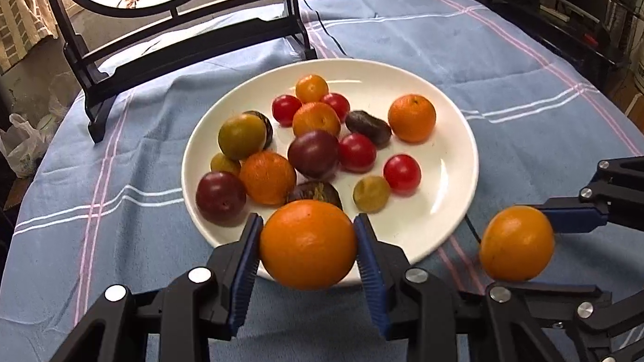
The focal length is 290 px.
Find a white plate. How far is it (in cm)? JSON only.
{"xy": [418, 224], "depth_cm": 19.7}
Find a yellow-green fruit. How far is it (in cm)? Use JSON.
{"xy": [242, 136], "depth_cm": 22.2}
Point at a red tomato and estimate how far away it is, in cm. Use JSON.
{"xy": [403, 173], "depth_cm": 20.6}
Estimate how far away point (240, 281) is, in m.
0.079
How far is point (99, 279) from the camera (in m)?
0.188
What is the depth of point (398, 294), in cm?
7.4
